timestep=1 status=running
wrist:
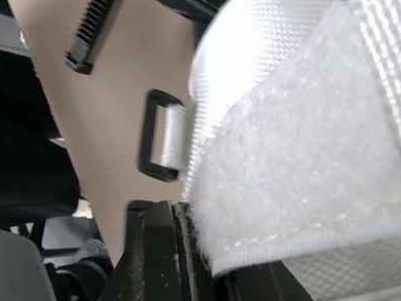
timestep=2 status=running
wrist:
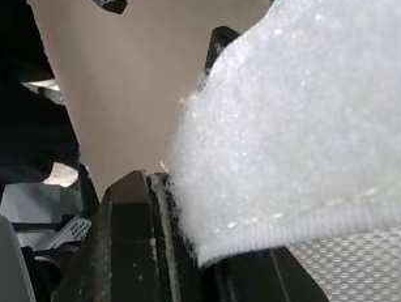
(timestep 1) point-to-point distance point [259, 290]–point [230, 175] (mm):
19
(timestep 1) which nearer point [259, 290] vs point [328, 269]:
point [259, 290]
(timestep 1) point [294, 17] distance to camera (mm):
107
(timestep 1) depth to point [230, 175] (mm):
68
